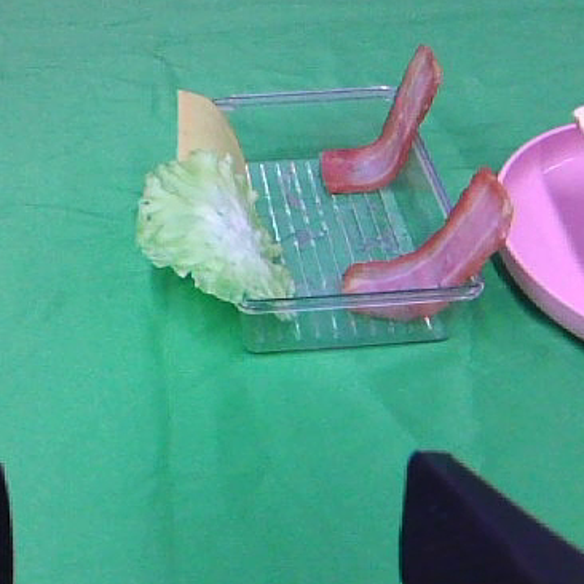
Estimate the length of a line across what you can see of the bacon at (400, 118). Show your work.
True size ≈ 10.2 cm
Opposite edges: (335, 191), (441, 73)
Apparent size = √((441 - 335)² + (191 - 73)²) = 159 px
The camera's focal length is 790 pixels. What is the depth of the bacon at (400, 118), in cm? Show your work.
Depth = focal length × true size / apparent size = 790 × 10.2 / 159 = 50.7 cm
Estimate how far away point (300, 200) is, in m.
0.54
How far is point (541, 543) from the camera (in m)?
0.09
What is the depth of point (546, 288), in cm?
44.6
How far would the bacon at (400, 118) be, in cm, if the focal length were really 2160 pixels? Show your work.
Depth = focal length × true size / apparent size = 2160 × 10.2 / 159 = 138.6 cm
